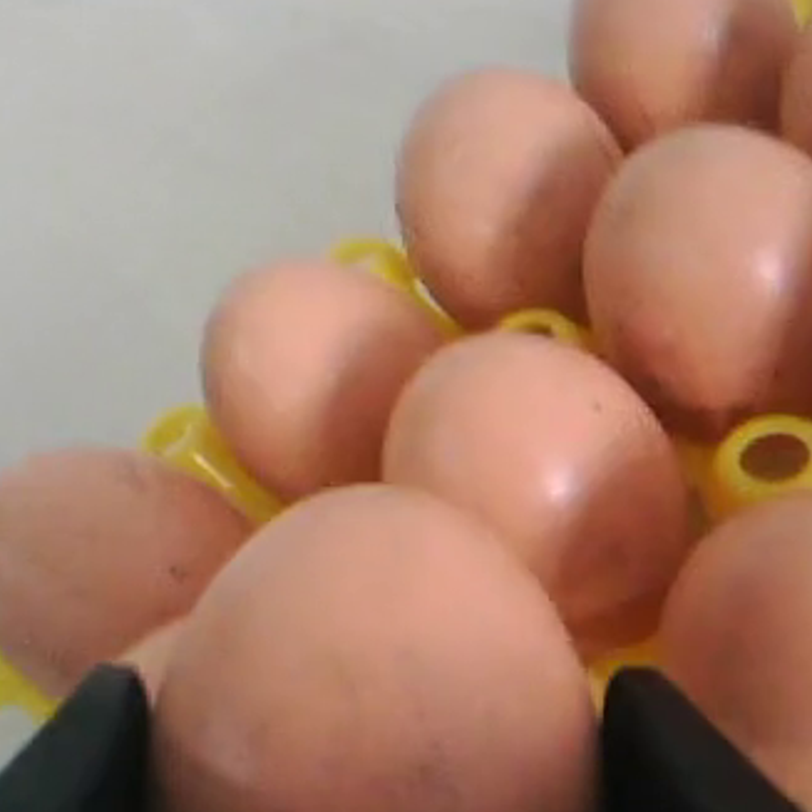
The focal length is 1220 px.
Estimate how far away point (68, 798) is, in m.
0.09
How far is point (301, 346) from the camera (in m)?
0.19
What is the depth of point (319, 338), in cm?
18.8
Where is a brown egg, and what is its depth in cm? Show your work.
Position in the image: (376, 736)
Edge pixels: (152, 782), (597, 782)
Size in pixels = 597 - 152 = 445 px
Physical size ≈ 3.7 cm
Depth = focal length * physical size / size in pixels = 1220 * 3.7 / 445 = 10.1 cm
